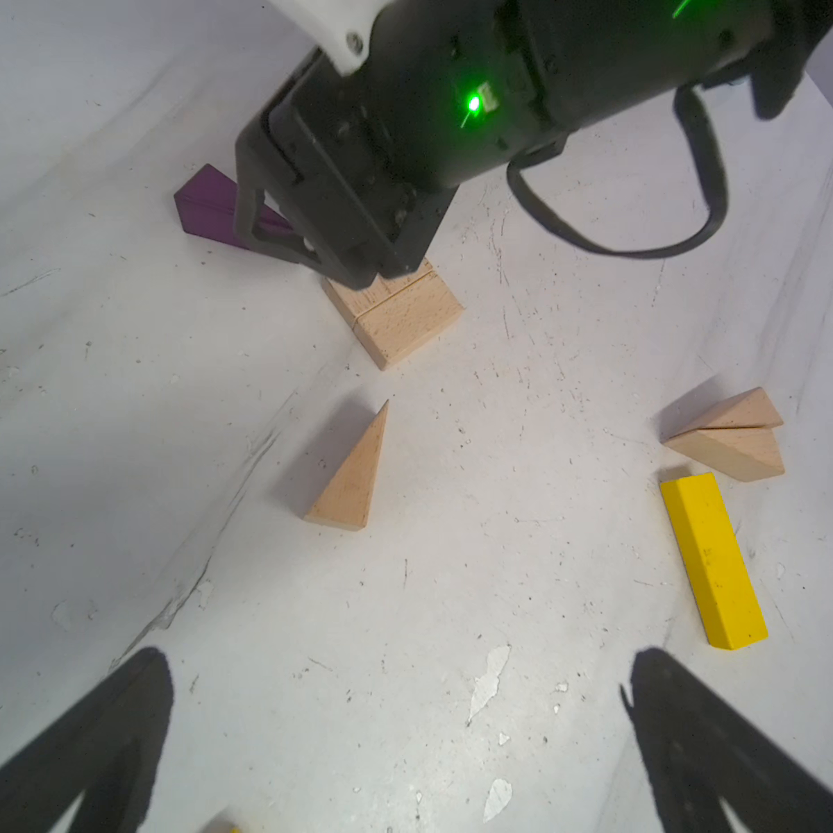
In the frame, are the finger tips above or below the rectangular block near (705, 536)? Below.
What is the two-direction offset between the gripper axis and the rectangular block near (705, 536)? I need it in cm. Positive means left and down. -17.3, 9.5
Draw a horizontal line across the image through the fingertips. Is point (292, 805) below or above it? Below.
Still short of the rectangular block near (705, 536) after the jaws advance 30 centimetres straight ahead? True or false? False.
